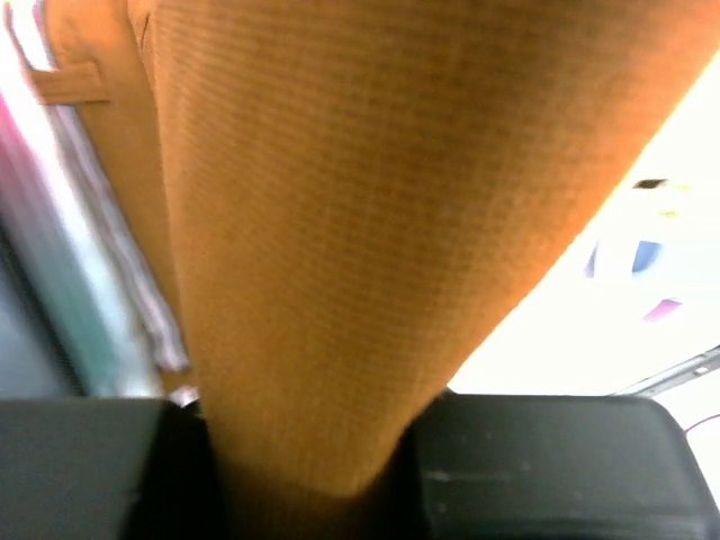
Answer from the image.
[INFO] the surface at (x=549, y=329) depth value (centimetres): 44.0
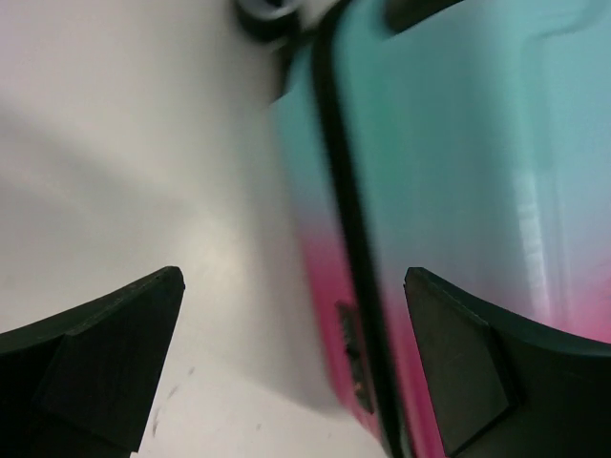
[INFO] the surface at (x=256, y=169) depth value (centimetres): 34.7
